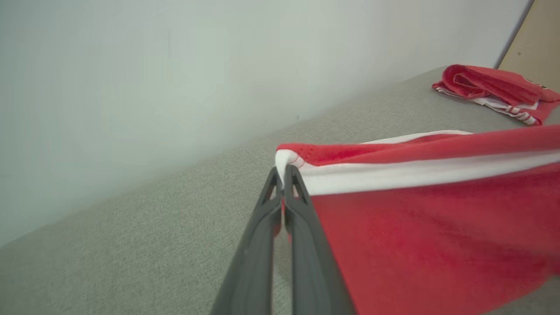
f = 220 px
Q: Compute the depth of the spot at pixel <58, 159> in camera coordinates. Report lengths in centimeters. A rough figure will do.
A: 31 cm
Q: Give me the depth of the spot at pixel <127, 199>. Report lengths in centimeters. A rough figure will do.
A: 25 cm
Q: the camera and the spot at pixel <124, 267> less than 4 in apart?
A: No
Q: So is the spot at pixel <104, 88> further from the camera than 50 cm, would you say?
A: No
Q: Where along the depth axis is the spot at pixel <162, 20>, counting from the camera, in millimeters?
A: 290 mm
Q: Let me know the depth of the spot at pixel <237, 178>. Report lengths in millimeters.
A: 255 mm
